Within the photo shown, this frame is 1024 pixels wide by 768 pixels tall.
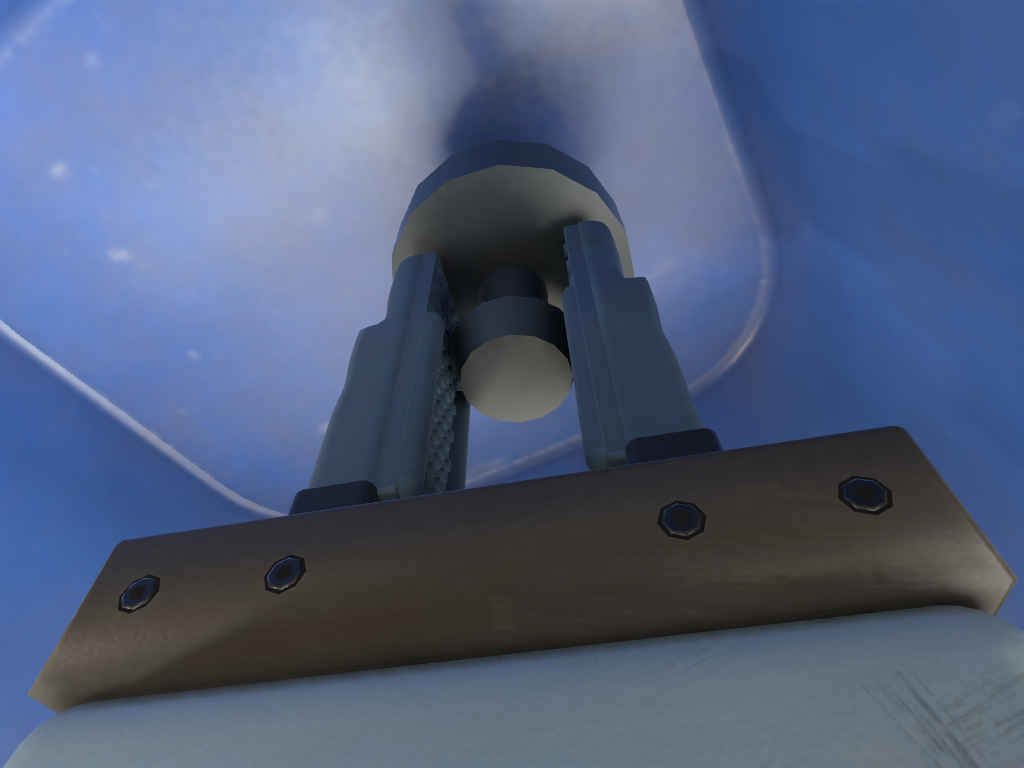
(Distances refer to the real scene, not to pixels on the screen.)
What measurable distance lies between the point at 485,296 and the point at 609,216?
36 millimetres

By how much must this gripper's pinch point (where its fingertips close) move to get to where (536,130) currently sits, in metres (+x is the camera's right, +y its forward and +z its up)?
(0.008, 0.043, 0.058)

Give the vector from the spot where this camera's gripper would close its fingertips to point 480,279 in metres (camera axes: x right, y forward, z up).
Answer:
(-0.008, -0.001, 0.002)

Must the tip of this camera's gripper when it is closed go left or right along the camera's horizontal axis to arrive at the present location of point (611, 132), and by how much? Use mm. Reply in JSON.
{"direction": "right", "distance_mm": 33}

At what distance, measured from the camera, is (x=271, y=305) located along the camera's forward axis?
235 millimetres

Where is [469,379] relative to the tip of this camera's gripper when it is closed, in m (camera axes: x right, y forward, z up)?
(-0.009, -0.025, -0.023)

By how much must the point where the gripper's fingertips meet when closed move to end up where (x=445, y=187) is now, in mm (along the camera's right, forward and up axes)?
(-15, -11, 22)

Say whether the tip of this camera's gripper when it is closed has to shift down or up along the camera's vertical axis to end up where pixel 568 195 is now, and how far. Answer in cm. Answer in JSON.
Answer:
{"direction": "up", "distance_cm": 2.0}

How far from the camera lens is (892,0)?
0.328 ft

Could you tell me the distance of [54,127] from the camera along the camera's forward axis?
19.2cm

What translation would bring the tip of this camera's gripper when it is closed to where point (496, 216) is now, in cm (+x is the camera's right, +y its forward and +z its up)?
(-0.4, -0.9, 1.6)

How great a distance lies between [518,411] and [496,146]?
0.219ft

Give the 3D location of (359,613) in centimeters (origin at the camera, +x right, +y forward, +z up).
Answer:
(-1.5, 6.0, -2.3)

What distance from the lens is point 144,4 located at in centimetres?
17.1

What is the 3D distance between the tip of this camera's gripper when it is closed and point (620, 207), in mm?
81

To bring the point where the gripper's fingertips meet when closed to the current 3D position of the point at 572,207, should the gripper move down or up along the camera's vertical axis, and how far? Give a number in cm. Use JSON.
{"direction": "up", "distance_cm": 1.8}

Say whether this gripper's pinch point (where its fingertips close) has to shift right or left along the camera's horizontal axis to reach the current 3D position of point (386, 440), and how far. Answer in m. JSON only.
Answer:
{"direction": "left", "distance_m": 0.020}

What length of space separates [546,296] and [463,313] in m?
0.023

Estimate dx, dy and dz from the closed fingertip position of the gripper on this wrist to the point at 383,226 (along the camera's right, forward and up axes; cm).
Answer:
(-4.6, 6.3, 3.2)

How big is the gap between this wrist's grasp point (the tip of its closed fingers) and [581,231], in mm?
25
